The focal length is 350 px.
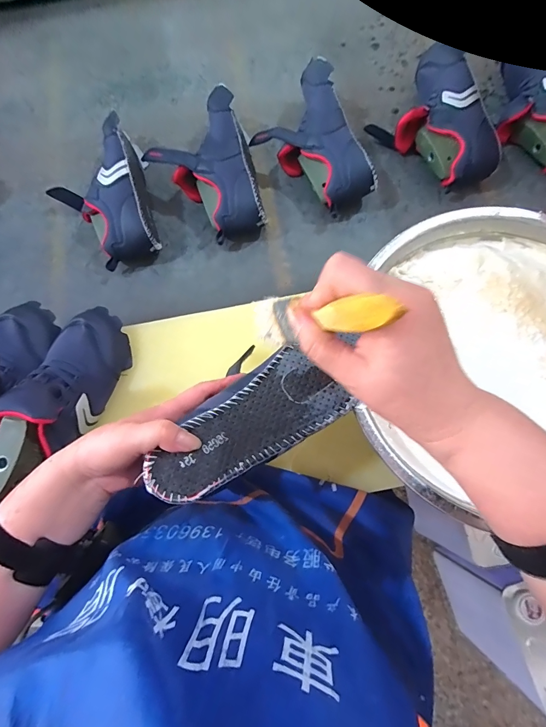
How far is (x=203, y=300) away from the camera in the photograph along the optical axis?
1.795ft

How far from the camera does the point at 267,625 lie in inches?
8.39

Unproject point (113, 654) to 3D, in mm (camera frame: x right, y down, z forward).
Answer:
(-74, 136, 164)

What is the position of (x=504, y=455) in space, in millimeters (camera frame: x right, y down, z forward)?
(129, 51, 196)

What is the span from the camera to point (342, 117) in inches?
20.92

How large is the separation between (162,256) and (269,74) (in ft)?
1.379

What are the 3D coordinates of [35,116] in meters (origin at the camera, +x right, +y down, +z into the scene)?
(-0.435, -0.455, 0.644)

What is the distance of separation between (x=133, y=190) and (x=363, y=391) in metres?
0.474

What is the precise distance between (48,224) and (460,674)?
4.892 feet

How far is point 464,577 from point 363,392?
1.099 meters

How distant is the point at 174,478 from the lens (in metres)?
0.287

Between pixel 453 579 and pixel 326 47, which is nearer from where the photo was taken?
pixel 326 47

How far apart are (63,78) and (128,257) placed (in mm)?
442

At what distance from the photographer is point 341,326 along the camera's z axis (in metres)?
0.205

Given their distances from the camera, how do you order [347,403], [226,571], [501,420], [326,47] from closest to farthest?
1. [501,420]
2. [226,571]
3. [347,403]
4. [326,47]

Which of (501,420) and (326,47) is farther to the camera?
(326,47)

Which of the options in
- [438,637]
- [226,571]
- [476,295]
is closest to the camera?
[226,571]

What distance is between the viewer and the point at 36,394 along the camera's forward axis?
1.190 feet

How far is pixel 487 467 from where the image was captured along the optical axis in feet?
0.655

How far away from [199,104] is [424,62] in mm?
395

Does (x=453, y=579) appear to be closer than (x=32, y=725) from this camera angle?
No

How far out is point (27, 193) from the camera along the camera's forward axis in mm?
597

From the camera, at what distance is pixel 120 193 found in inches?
20.11
